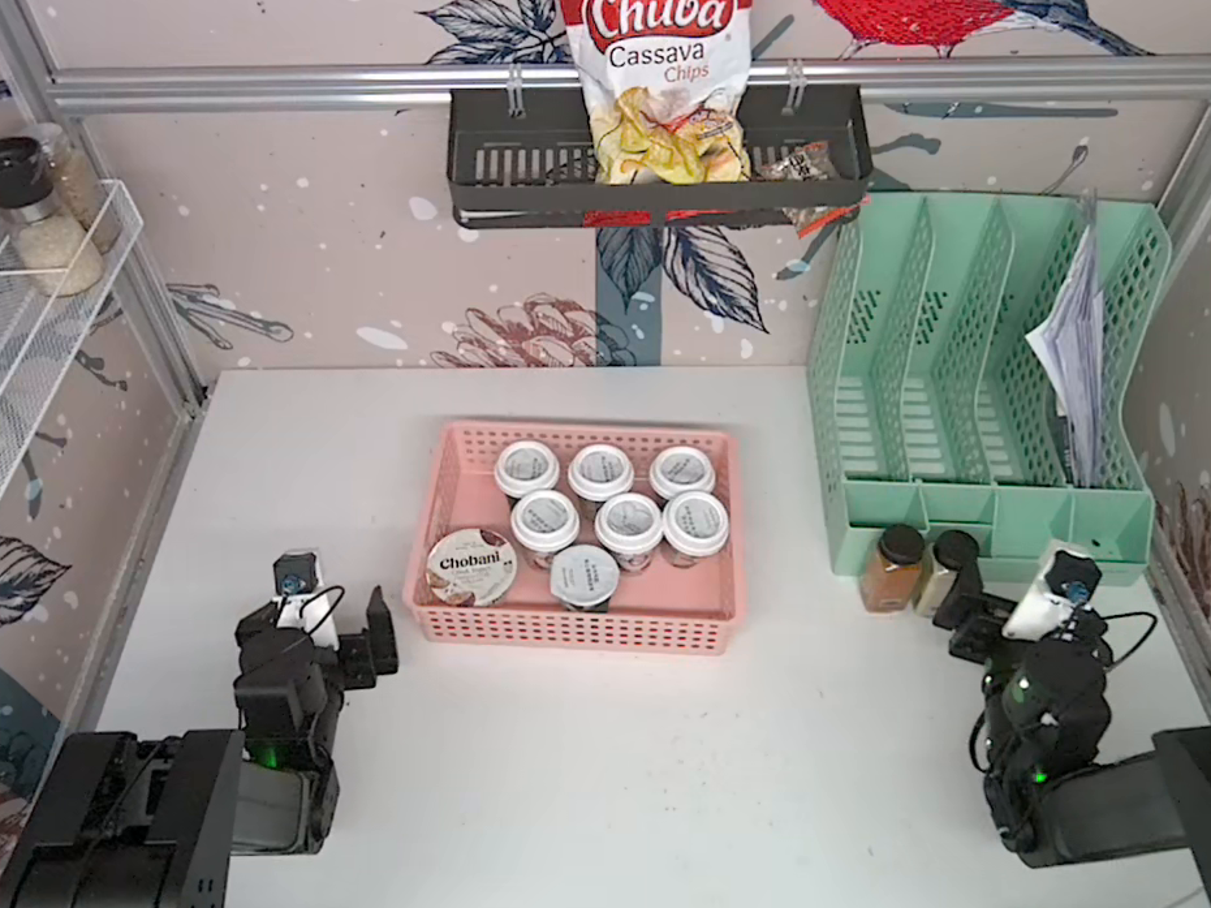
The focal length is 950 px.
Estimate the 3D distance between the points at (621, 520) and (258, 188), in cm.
55.9
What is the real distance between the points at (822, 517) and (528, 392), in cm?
41.9
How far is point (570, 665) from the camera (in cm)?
97.5
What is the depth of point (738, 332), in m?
1.24
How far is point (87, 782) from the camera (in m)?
0.50
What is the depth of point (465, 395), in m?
1.25
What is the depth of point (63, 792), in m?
0.49
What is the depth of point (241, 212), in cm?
109.4
